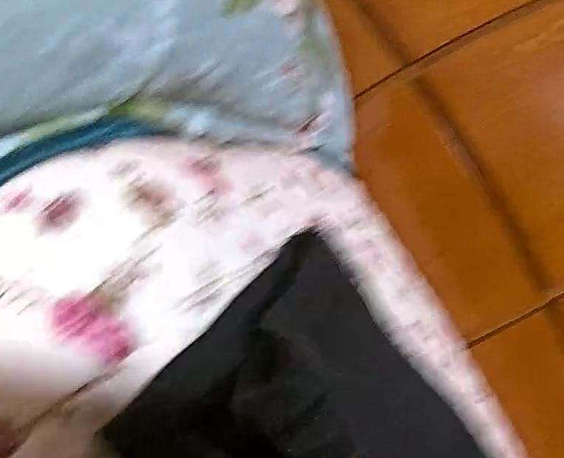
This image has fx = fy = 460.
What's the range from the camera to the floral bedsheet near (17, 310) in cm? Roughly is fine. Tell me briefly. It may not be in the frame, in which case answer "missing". 12 cm, roughly.
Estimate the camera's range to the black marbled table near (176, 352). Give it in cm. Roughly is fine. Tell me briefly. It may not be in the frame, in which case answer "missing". missing
